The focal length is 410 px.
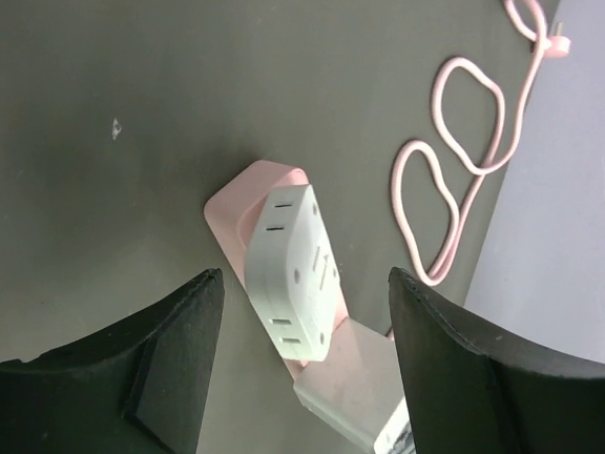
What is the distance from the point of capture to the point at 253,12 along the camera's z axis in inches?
6.68

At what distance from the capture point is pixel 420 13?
0.267m

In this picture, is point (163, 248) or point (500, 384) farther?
point (163, 248)

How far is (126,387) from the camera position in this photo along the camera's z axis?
0.072 m

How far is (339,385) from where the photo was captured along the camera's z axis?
0.724 feet

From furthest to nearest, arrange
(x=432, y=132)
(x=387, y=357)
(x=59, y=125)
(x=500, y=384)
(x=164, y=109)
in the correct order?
(x=432, y=132) → (x=387, y=357) → (x=164, y=109) → (x=59, y=125) → (x=500, y=384)

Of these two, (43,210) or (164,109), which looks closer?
(43,210)

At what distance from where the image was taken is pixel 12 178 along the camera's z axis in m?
0.122

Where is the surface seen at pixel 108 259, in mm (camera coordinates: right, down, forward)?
(-73, 12, 154)

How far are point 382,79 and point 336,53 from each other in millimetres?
52

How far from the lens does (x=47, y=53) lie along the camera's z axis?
0.120 m

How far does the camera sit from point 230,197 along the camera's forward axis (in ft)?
0.574

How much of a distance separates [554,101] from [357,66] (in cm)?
44.5

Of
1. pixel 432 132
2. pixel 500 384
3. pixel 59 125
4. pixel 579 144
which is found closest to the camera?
pixel 500 384

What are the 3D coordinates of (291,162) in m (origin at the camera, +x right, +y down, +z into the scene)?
(-0.006, -0.034, 0.215)

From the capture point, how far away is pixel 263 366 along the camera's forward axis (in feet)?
0.819

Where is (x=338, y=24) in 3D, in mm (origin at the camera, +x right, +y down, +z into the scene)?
(19, -105, 211)

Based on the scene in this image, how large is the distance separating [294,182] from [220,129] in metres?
0.039

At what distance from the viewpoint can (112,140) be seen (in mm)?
142

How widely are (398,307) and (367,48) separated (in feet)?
0.544

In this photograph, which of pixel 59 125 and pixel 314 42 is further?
pixel 314 42

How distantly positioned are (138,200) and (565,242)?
563mm

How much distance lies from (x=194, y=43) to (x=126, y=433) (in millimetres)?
134
